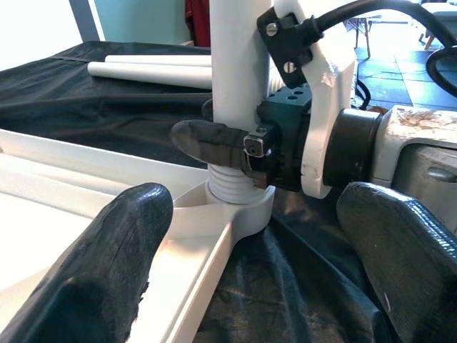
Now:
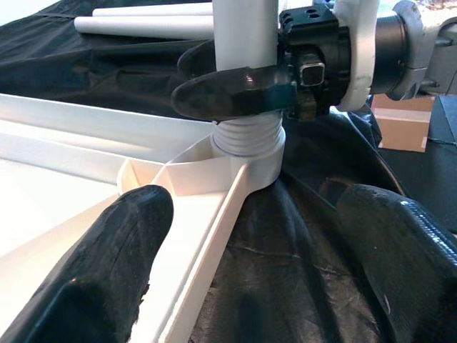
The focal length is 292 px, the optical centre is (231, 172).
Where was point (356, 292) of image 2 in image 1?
[341, 341]
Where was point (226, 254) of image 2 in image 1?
[215, 298]
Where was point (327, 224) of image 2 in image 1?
[314, 272]
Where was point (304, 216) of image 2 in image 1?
[293, 263]
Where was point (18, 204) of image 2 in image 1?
[18, 238]
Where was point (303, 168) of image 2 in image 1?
[293, 217]
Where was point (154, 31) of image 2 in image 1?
[161, 78]
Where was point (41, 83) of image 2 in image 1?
[50, 121]
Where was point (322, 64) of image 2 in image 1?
moved
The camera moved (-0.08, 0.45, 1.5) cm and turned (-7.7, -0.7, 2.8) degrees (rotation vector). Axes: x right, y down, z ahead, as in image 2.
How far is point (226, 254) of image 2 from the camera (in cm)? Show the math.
In image 1: (215, 298)
Lens distortion: small
Corrected for the turn = (215, 298) rotated by (7.7, 0.7, -2.8) degrees = (224, 254)
Disparity in x = 224 - 226 = -2 px, too small to triangulate
Estimated depth: about 18.0 cm
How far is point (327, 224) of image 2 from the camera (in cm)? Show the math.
In image 1: (314, 272)
Lens distortion: small
Corrected for the turn = (314, 272) rotated by (7.7, 0.7, -2.8) degrees = (319, 226)
Disparity in x = 319 - 327 = -8 px, too small to triangulate
Estimated depth: about 18.8 cm
